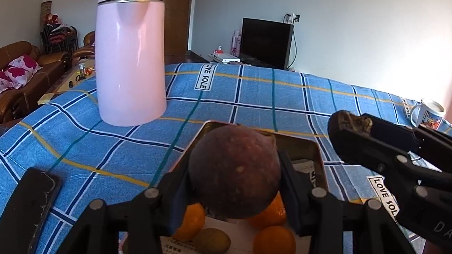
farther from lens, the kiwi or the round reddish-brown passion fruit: The kiwi
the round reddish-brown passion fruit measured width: 1.7in
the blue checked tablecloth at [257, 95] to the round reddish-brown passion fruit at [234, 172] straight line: 13.7in
